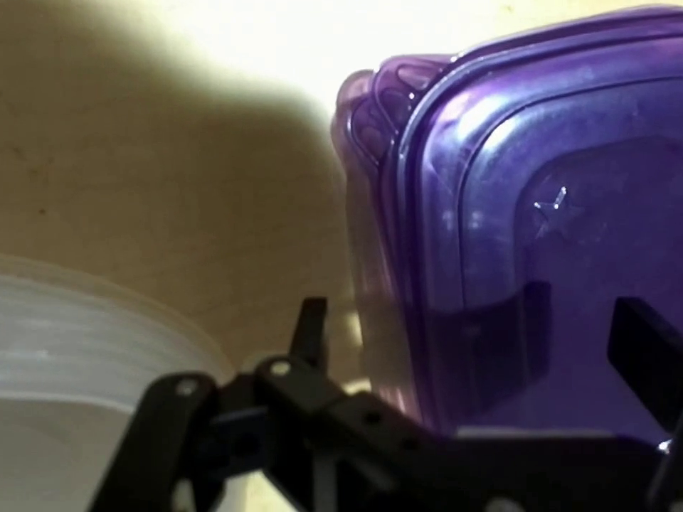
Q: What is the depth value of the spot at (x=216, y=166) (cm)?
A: Approximately 19 centimeters
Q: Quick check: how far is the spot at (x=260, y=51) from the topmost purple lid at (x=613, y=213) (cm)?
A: Approximately 14 centimeters
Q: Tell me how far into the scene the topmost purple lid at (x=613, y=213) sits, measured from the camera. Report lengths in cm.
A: Approximately 19 centimeters
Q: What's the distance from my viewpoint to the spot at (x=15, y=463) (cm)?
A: Approximately 20 centimeters
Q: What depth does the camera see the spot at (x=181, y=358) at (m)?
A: Approximately 0.20 meters
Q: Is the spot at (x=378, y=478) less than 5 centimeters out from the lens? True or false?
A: False
